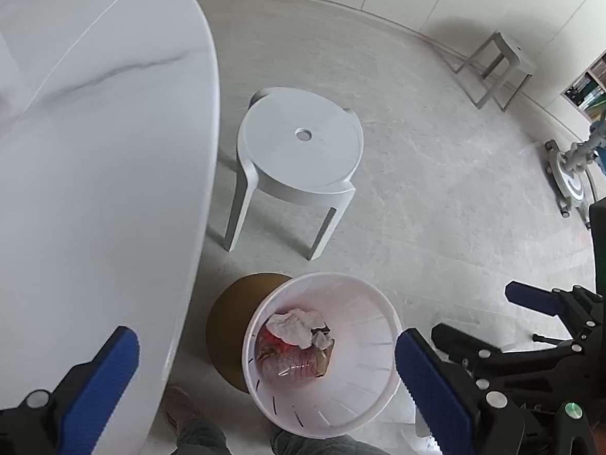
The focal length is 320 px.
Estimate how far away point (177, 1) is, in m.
0.323
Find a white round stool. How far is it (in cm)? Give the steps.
Pixel: (301, 158)
Edge pixels: (236, 166), (351, 182)
Apparent size = √((351 − 236)² + (182 − 166)²) = 116 px
Physical size ≈ 23.8 cm
Depth = focal length × physical size / apparent size = 320 × 23.8 / 116 = 65.7 cm
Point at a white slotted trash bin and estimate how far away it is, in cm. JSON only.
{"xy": [368, 355], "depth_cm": 53.4}
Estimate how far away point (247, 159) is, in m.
0.621
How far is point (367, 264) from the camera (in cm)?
105.2
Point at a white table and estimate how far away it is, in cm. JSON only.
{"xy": [64, 168], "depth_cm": 24.0}
